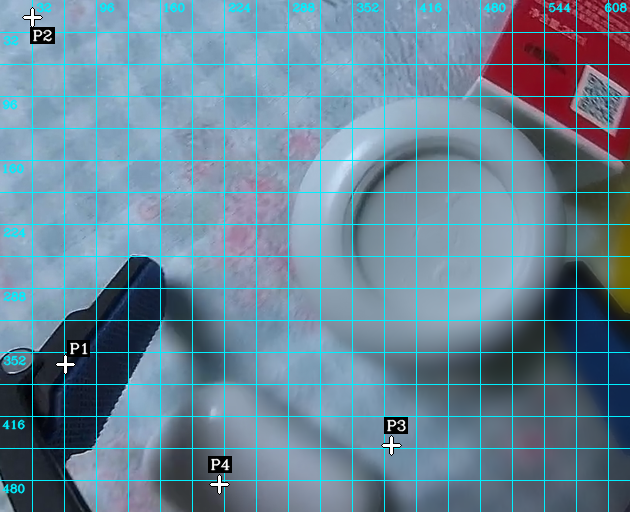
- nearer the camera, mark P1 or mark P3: mark P1
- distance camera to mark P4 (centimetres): 11.1
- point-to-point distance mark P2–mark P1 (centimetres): 12.0
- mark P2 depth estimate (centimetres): 12.7
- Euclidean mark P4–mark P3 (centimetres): 4.6
